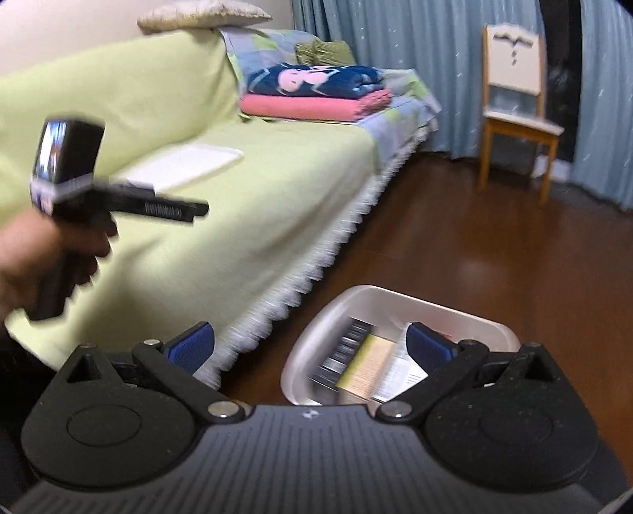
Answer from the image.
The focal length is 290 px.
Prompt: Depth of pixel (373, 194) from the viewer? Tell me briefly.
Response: From the viewpoint of this photo, pixel (373, 194) is 94.2cm away.

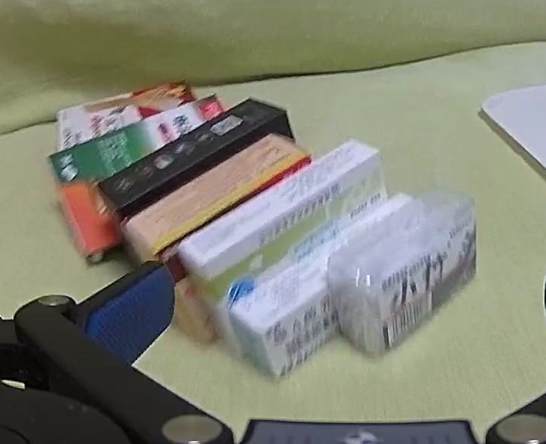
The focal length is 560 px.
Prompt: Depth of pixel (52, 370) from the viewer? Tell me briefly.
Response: From the viewpoint of this photo, pixel (52, 370) is 8.2cm away.

